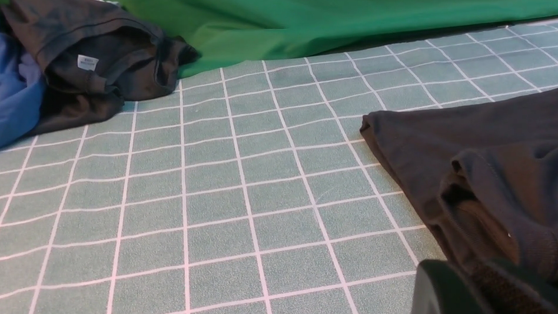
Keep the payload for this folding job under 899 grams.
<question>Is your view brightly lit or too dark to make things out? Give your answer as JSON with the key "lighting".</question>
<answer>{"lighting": "brightly lit"}</answer>
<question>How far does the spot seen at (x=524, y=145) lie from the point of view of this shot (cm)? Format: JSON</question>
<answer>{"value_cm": 35.3}</answer>
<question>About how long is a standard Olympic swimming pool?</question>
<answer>50 metres</answer>
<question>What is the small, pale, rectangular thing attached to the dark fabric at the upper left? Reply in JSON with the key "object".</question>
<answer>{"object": "label"}</answer>
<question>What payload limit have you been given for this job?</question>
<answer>The payload must stay under 899 grams.</answer>
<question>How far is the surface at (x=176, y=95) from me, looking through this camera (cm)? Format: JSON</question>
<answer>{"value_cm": 55.9}</answer>
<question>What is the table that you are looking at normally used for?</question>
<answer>A table is normally used as a flat surface to put things on or work at.</answer>
